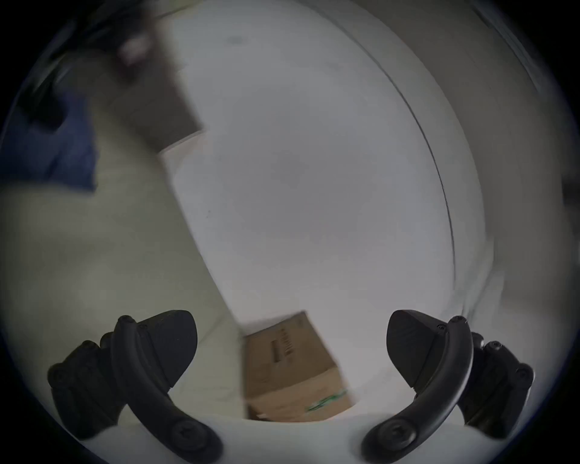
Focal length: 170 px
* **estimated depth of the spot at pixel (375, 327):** 130.6 cm.
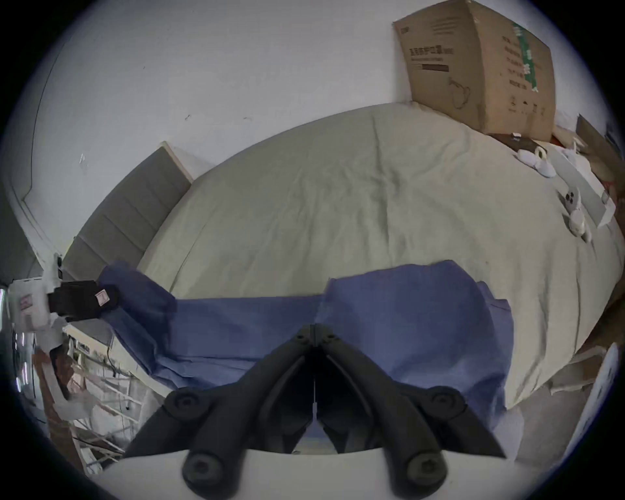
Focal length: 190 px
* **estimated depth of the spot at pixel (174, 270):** 41.8 cm.
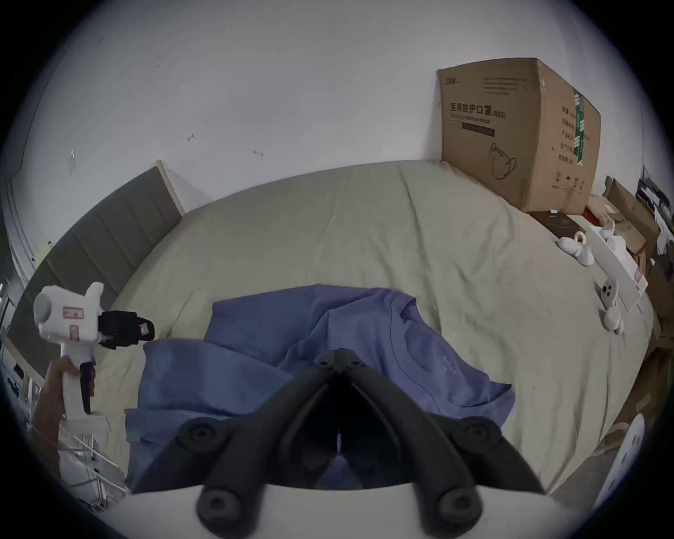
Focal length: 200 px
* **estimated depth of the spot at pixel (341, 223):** 47.3 cm.
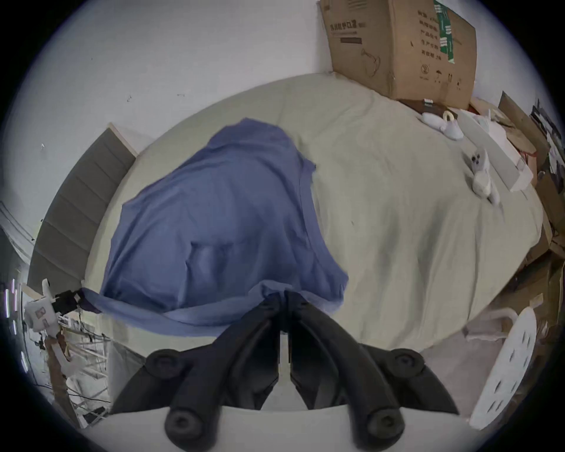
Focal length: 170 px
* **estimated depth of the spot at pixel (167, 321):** 17.3 cm.
